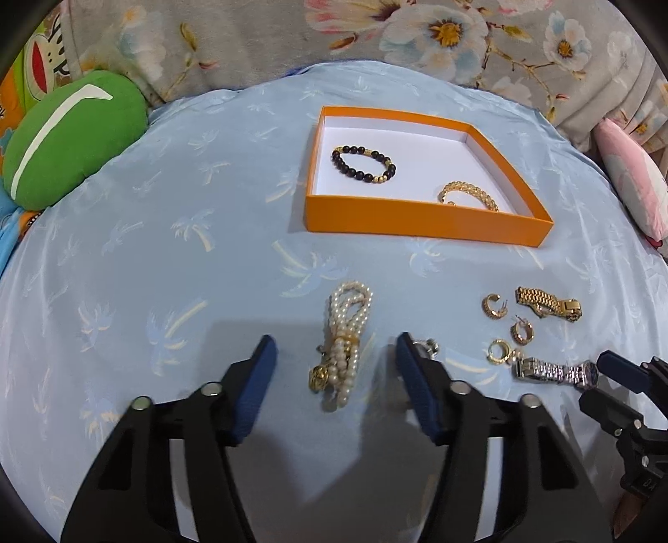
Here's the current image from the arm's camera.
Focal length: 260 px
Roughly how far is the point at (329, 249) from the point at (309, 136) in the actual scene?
Around 18 centimeters

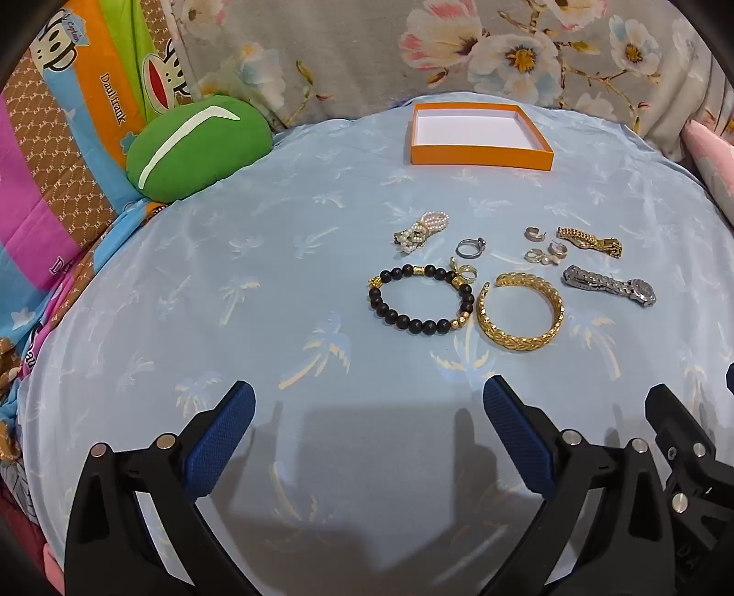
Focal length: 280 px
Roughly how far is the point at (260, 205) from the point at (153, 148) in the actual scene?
Around 39 centimeters

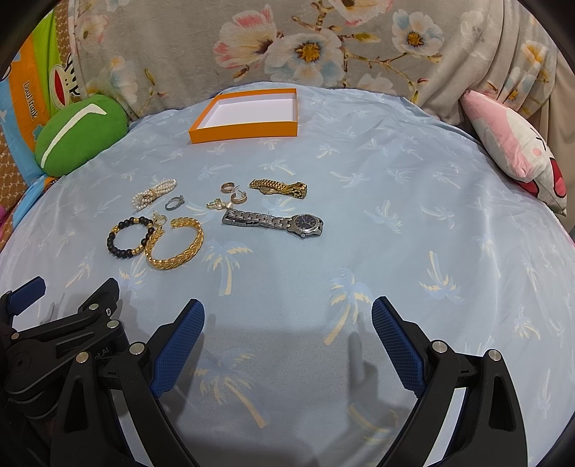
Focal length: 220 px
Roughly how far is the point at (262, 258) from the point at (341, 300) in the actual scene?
Around 7 centimeters

